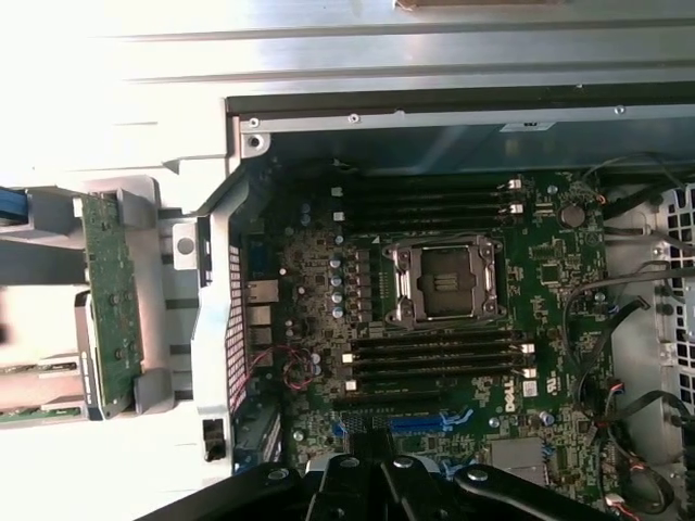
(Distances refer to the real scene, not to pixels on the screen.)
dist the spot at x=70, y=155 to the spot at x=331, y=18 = 10.5 inches
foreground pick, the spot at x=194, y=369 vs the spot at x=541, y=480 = The spot at x=194, y=369
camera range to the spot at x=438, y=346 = 14.1 inches
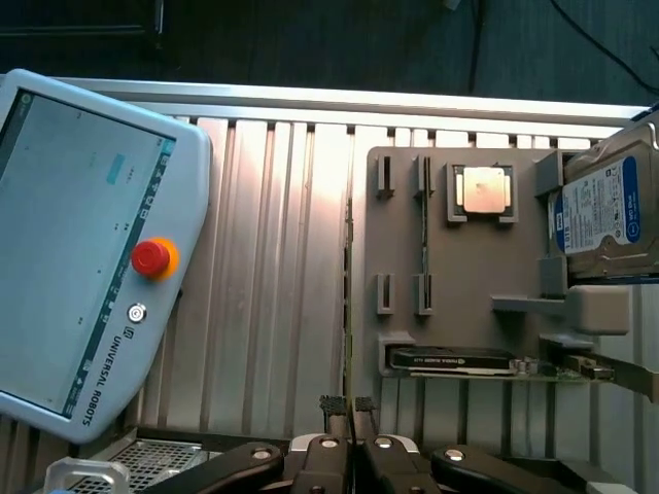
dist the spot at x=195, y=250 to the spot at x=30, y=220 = 5.9 inches
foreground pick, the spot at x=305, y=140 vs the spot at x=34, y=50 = The spot at x=305, y=140
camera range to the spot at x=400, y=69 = 51.6 inches
